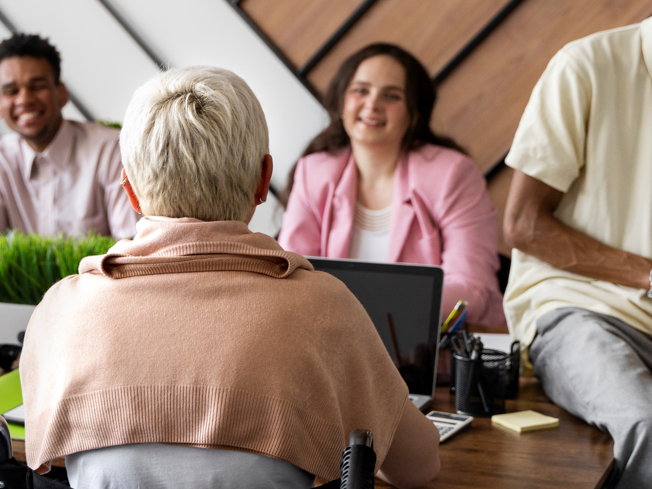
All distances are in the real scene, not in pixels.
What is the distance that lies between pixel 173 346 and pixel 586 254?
128 cm

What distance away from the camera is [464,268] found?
275cm

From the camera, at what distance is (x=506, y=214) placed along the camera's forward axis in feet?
7.64

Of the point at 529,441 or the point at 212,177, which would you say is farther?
the point at 529,441

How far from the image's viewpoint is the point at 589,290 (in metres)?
2.28

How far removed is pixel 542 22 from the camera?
3287mm

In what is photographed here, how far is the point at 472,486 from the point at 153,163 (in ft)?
2.22

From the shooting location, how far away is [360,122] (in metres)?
2.86

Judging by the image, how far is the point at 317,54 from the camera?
3.51 meters

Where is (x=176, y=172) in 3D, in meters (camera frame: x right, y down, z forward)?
(-0.18, -0.09, 1.30)

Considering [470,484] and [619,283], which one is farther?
[619,283]

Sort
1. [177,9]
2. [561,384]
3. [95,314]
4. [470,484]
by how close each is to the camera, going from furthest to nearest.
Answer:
[177,9] > [561,384] > [470,484] > [95,314]

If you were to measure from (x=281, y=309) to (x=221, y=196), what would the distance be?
0.57ft

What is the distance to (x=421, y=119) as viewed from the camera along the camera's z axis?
2906 mm

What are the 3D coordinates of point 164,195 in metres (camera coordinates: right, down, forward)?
(-0.20, -0.06, 1.31)

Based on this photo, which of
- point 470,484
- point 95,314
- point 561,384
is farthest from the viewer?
point 561,384

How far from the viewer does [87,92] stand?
3.77 metres

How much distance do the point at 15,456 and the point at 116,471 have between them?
1.70ft

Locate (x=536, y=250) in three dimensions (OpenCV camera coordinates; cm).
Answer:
(44, 1, 231)

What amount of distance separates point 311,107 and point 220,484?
2.45 m

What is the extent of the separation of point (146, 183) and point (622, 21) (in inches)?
89.9

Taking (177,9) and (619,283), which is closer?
(619,283)

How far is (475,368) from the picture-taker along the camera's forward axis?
191 cm
